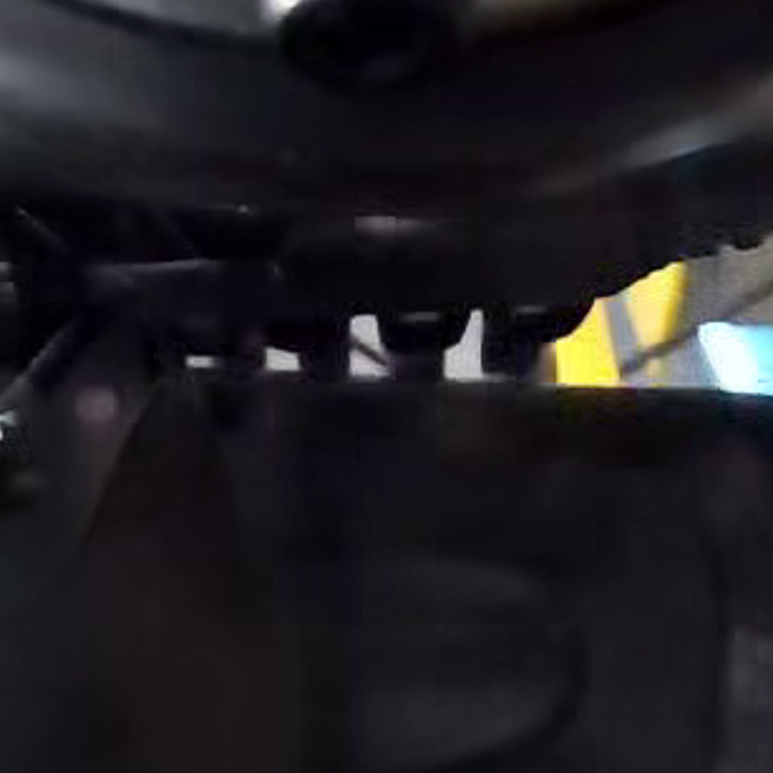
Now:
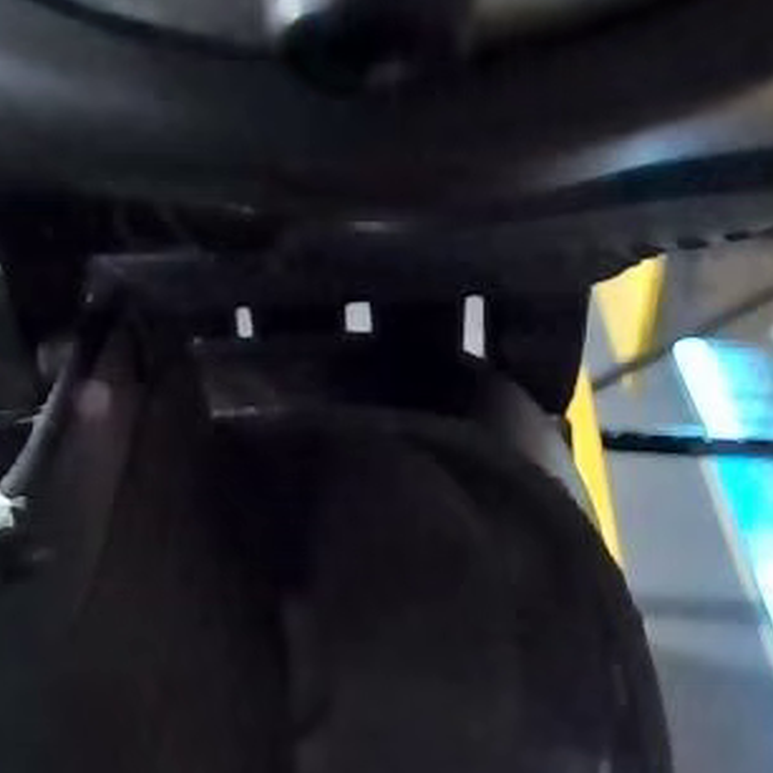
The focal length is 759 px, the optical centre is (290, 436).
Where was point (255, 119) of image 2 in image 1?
on the gripper
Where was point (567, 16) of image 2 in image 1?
on the gripper
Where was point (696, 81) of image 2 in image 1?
on the gripper
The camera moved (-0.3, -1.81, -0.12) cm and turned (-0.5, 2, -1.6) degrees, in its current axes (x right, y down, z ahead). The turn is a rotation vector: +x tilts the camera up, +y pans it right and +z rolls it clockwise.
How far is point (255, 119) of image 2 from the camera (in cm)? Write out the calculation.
Match in image 1: it moves with the camera, so can't triangulate
Depth by eye ≈ 5.2 cm
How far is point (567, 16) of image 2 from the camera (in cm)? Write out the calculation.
Match in image 1: it moves with the camera, so can't triangulate
Depth by eye ≈ 4.9 cm
